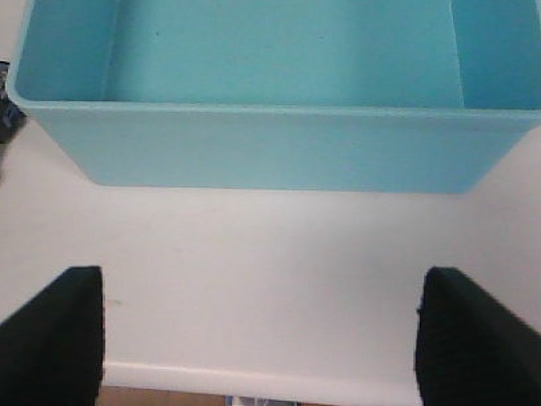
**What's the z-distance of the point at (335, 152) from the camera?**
313 mm

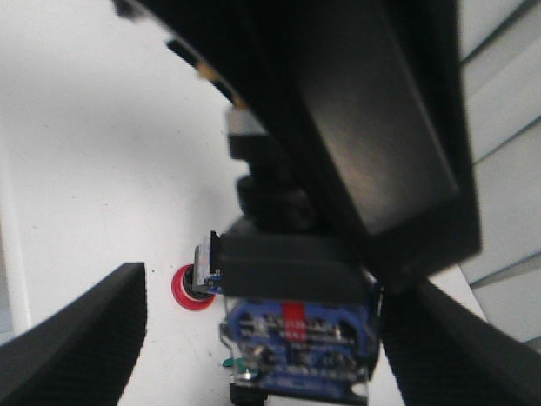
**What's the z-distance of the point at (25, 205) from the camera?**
308 mm

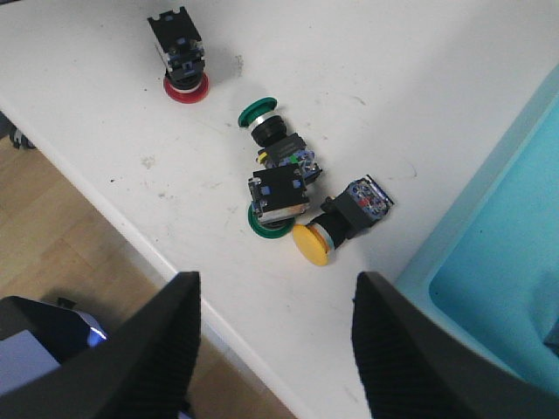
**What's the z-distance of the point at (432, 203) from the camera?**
367 mm

